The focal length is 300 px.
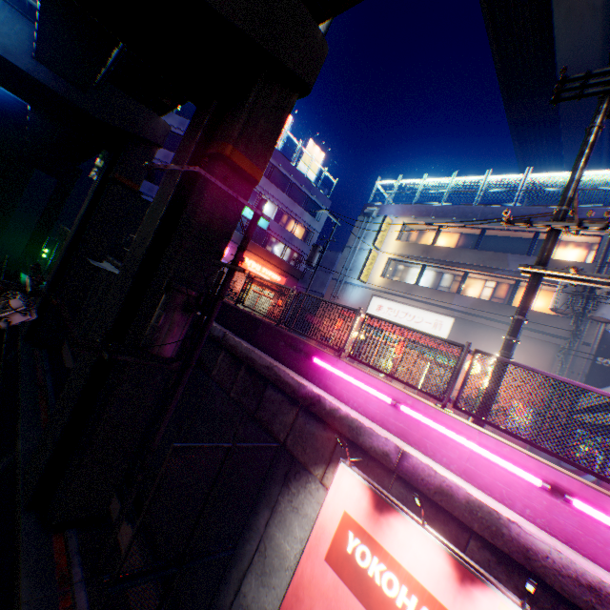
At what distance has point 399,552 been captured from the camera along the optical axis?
13.3ft

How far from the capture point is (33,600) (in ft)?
20.7

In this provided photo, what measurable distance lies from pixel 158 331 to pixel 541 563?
7144 millimetres

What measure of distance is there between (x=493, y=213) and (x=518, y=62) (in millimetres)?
14259

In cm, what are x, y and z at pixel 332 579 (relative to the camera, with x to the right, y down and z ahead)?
(40, 406, 450)

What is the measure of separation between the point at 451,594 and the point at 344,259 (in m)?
23.3

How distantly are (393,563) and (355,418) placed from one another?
6.73 ft

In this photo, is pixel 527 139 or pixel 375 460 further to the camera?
pixel 527 139

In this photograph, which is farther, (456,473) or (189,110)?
(189,110)

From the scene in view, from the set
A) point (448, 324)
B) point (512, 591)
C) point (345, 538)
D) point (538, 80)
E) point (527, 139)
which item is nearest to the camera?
point (512, 591)

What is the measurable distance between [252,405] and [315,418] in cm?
203

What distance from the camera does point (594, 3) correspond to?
17.1 metres

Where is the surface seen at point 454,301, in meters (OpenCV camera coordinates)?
(9.16, -0.20, 18.73)

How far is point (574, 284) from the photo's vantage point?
5.73 metres

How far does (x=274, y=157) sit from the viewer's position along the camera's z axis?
29812mm

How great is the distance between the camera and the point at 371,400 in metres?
6.06

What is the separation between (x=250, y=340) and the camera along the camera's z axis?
911 cm

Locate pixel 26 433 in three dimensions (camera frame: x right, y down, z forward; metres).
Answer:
(-9.87, 4.54, 10.80)

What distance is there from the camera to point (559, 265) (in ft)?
52.0

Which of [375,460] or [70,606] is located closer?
[375,460]

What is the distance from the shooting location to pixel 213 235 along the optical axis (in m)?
8.81

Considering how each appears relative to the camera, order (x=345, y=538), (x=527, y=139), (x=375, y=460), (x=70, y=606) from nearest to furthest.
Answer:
(x=345, y=538) → (x=375, y=460) → (x=70, y=606) → (x=527, y=139)

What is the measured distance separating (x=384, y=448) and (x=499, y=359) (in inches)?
99.5
